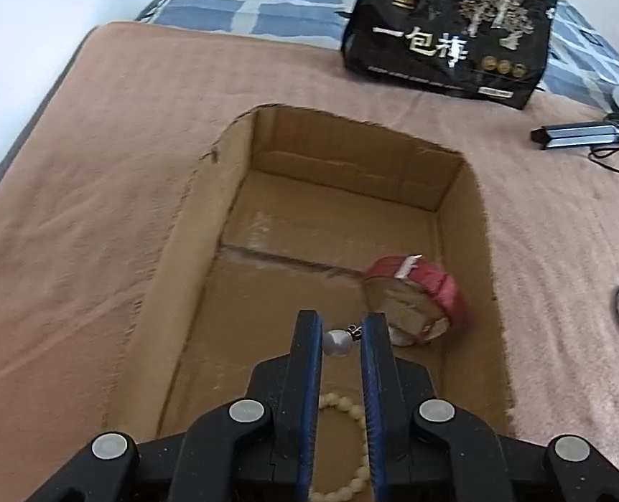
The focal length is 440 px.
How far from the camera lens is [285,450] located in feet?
0.237

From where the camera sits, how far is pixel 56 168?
0.313 meters

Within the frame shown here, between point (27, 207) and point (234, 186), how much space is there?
0.537 feet

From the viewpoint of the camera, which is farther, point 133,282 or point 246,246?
point 246,246

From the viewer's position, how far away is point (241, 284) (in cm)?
27.6

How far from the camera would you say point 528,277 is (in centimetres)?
31.9

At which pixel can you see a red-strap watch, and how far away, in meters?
[419,295], 0.232 meters

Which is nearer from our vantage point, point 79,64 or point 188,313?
point 188,313

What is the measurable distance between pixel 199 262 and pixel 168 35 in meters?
0.324

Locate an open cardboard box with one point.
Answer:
[192, 219]

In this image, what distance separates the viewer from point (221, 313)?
0.859ft

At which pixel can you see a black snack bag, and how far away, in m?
[450, 29], 0.416 m

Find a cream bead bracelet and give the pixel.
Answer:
[347,452]

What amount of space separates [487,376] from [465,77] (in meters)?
0.357

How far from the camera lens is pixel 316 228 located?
31.2cm

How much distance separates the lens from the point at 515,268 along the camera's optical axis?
0.323 m

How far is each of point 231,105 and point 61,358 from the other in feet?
0.891

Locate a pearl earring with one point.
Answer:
[337,342]

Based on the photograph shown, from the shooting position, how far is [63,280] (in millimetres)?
257

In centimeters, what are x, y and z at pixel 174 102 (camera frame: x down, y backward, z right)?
(-13.6, -38.3, -12.8)

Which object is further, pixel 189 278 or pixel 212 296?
pixel 212 296

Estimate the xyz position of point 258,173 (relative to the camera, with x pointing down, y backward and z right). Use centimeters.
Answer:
(-6.0, -33.7, -4.0)
